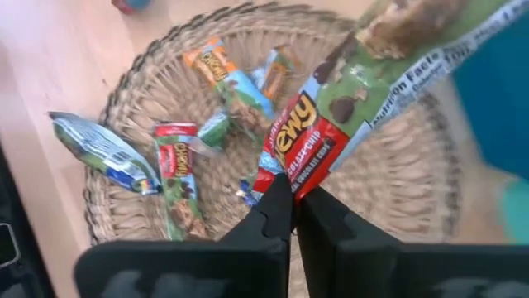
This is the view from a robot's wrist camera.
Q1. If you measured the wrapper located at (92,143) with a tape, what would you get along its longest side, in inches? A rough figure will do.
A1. Approximately 5 in

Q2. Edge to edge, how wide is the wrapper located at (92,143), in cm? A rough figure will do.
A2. Approximately 4 cm

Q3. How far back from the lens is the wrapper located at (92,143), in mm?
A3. Approximately 262 mm

